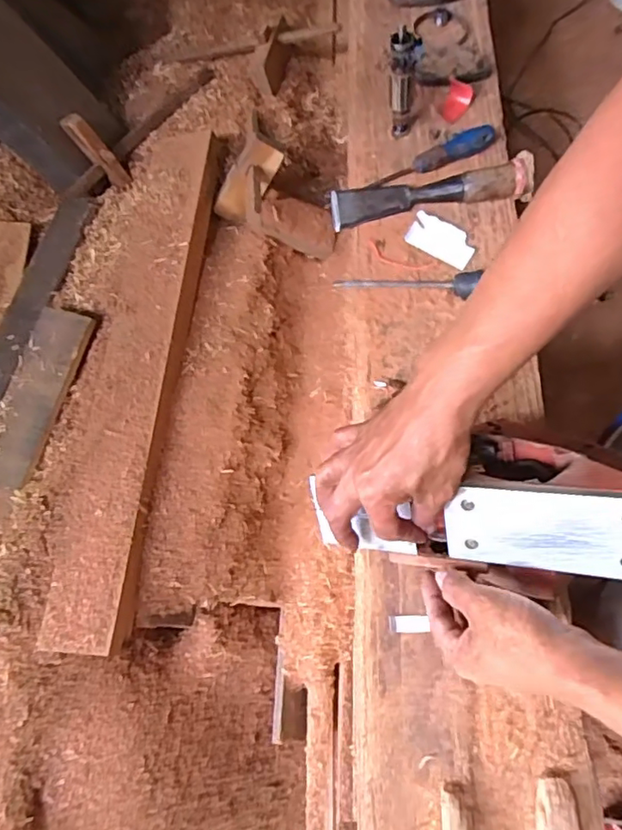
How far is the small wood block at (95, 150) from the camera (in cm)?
93.7
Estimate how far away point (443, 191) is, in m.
0.69
